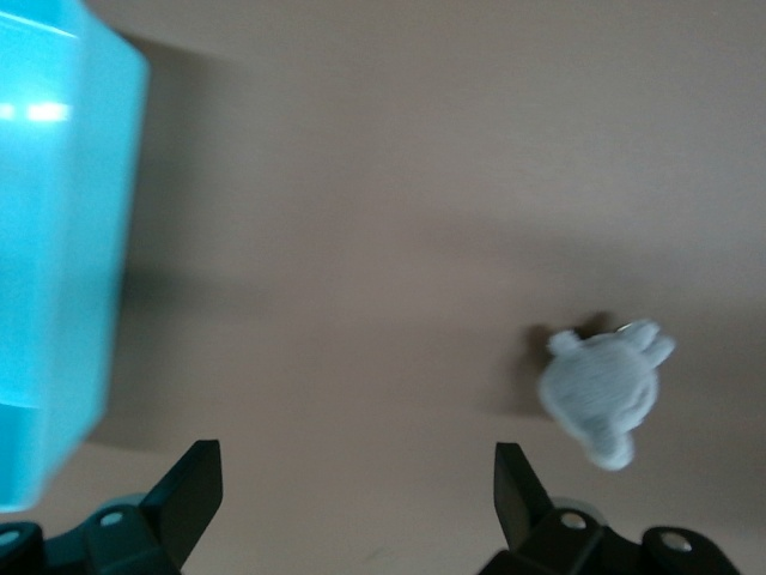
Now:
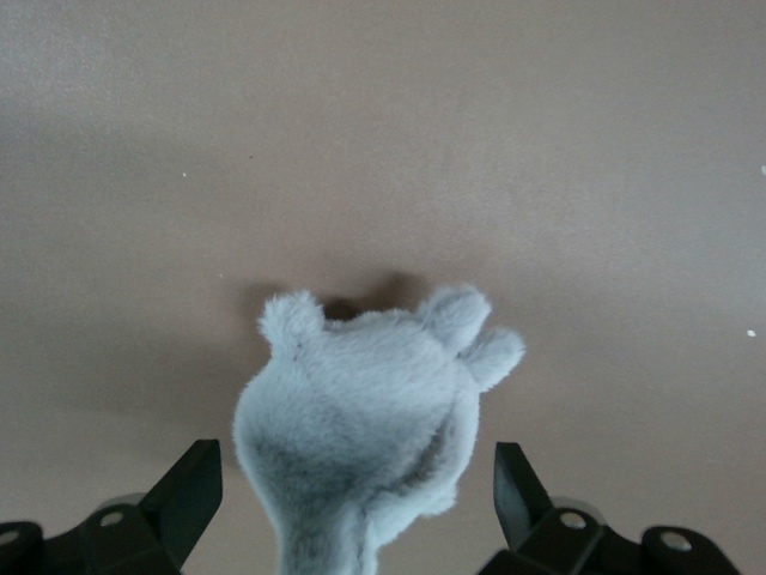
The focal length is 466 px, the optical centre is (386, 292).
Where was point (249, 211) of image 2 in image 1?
[531, 292]
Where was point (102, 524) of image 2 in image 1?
on the gripper
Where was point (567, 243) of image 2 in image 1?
[685, 284]
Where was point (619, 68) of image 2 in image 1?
[707, 196]
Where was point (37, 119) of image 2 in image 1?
[447, 268]
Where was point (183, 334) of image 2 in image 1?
[503, 351]
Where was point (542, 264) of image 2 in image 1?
[672, 296]
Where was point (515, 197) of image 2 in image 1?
[656, 266]
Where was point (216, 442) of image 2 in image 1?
on the gripper
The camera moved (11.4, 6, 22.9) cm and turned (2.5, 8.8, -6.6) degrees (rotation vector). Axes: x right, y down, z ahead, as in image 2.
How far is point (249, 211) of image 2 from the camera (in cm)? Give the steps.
Same point in image 1: (531, 292)
Lens distortion: small
Without the rotation = (531, 292) rotated by (-2.5, -8.8, 6.6) degrees = (454, 324)
Shift in x = 454 - 249 = 205 px
Pixels from centre = 454 - 386 = 68 px
Depth = (focal length * move right - pixels from centre * move ahead) / shift = (466 * 11.4 - 68 * 22.9) / 205 = (5312.4 - 1557.2) / 205 = 3755.2 / 205 = 18.3 cm
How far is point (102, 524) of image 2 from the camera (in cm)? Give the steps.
Same point in image 1: it moves with the camera, so can't triangulate
Estimated depth ≈ 10.4 cm
